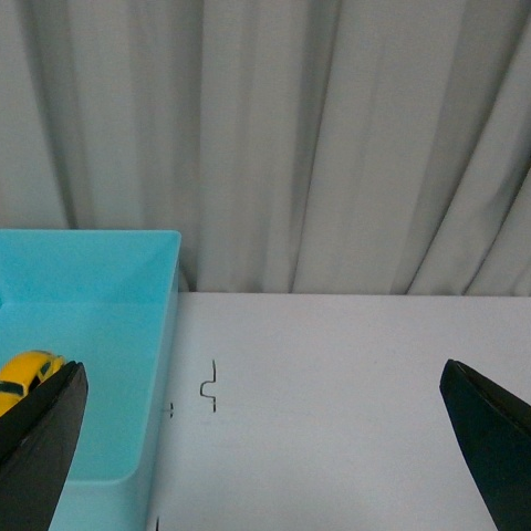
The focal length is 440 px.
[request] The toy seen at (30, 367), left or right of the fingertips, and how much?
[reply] left 17.4 cm
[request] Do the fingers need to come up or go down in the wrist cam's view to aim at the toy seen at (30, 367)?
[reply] down
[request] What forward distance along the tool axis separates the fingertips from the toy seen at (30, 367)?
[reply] approximately 21.7 cm
